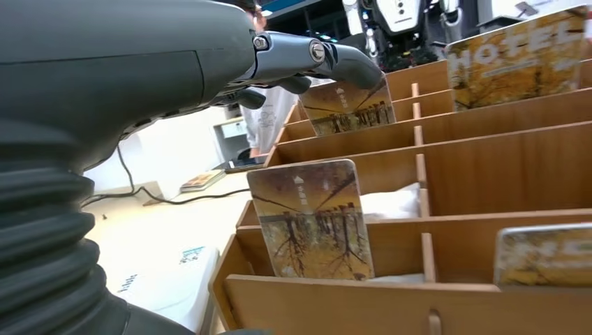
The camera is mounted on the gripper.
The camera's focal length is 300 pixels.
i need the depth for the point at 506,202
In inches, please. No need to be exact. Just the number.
6

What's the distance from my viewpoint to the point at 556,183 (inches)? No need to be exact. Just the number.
6

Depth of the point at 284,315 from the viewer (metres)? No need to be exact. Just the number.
0.14

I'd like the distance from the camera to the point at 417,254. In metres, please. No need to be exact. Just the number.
0.14

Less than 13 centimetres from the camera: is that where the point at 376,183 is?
No.

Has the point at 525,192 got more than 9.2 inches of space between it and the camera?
No.

